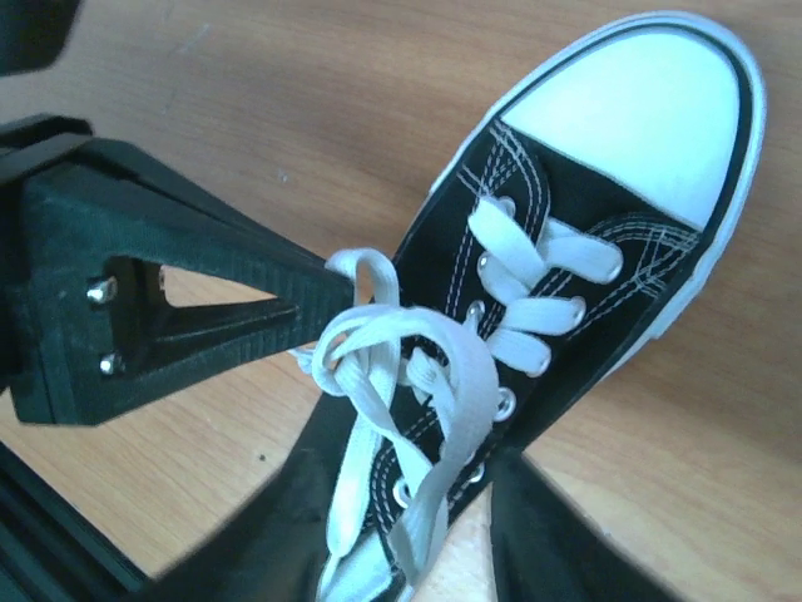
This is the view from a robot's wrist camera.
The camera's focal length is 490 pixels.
What's the white toe cap at (642, 109)'s width? Give it in millimetres. No need to be exact. Leave out the unit.
=> 55
Please report the distance between the lens and the white toe cap at (642, 109). Give it in millimetres. No need to be exact. Leave out the unit.
=> 139
Quick one: depth of the shoe at (574, 225)? Give it in millimetres. No need to be exact. Leave out the unit.
=> 142
